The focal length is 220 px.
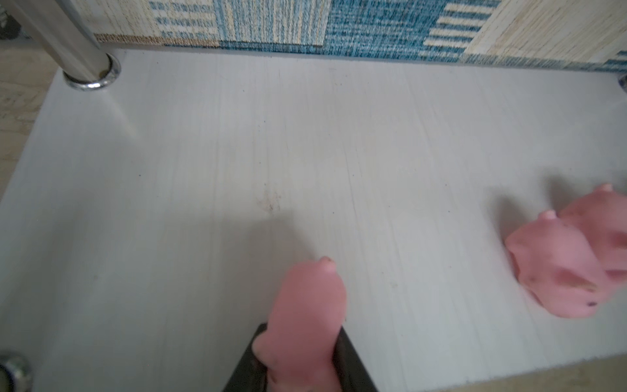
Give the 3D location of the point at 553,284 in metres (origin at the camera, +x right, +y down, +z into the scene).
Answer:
(0.125, 0.044, 0.108)

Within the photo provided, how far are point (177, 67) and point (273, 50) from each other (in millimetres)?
173

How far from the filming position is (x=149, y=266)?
104 mm

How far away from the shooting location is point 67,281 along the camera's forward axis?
98mm

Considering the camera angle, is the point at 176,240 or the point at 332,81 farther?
the point at 332,81

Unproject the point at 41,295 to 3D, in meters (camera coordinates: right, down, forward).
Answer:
(-0.113, 0.044, 0.095)

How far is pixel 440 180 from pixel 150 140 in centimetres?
18.0

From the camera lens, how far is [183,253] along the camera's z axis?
108 mm

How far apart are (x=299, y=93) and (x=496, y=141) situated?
0.149m

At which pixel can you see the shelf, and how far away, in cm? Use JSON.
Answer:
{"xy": [203, 152], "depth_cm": 12.9}

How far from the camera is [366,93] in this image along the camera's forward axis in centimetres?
16.3

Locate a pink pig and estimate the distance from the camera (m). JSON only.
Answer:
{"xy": [307, 305], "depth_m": 0.080}

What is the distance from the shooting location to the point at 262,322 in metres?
0.102

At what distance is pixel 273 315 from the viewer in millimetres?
83

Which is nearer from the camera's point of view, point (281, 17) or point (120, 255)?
point (120, 255)

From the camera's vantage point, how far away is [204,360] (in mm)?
94

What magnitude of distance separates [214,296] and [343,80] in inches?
6.15

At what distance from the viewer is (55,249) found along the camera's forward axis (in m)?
0.102

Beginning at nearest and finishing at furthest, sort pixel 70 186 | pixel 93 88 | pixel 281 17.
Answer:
1. pixel 70 186
2. pixel 93 88
3. pixel 281 17
